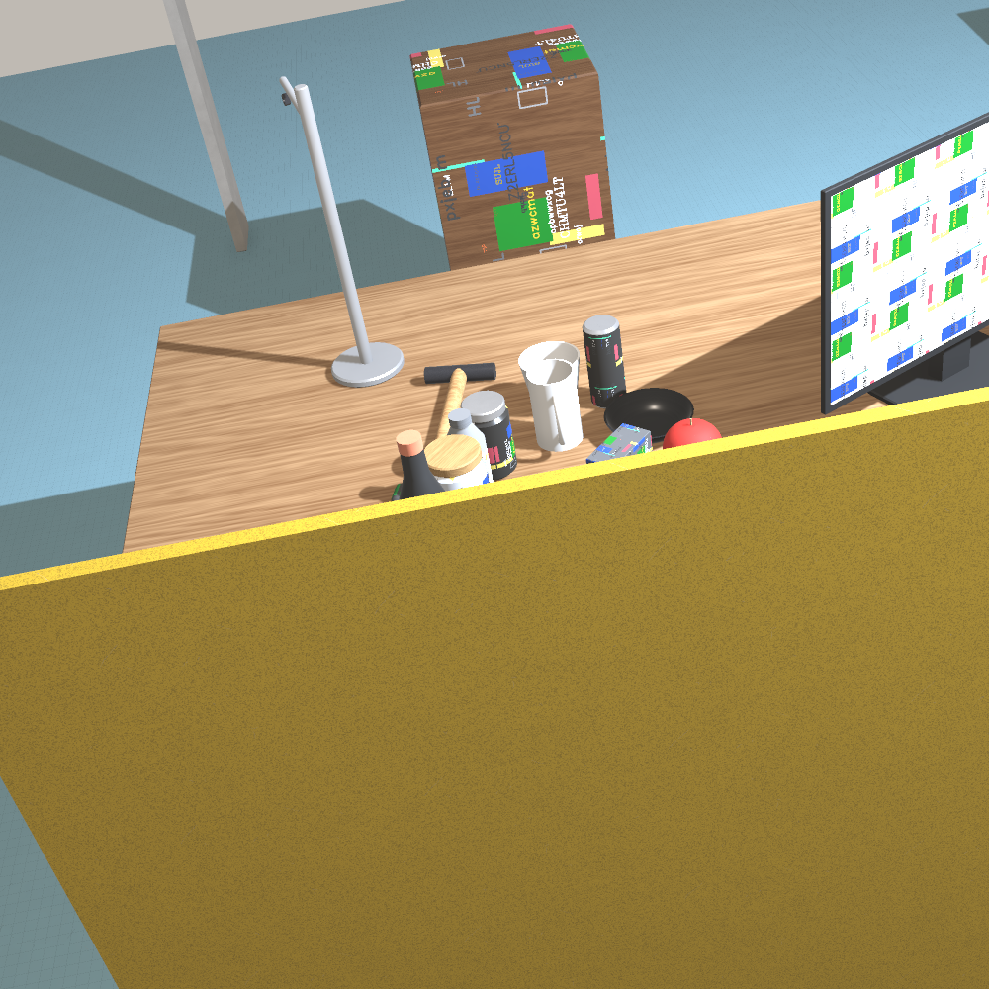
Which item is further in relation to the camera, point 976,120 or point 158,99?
point 158,99

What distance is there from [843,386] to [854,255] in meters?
0.186

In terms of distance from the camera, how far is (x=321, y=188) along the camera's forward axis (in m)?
1.973

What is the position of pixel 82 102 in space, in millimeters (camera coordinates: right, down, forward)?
(-1662, -1582, 5401)

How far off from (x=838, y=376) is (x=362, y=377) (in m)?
0.762

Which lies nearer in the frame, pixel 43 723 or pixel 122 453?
pixel 43 723

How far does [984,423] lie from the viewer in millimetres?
1215

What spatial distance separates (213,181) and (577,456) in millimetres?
3030

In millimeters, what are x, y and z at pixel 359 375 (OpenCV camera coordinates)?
(-215, -190, 2132)

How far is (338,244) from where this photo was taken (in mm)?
2029

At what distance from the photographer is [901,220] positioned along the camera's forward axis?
5.477ft

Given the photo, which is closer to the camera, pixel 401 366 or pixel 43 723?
pixel 43 723

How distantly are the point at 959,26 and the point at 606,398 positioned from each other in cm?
339.7

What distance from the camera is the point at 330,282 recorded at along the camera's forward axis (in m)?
3.824

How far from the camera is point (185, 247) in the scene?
4.155 m

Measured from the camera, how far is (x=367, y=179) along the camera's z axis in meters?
4.363

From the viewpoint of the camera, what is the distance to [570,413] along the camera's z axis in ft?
6.166
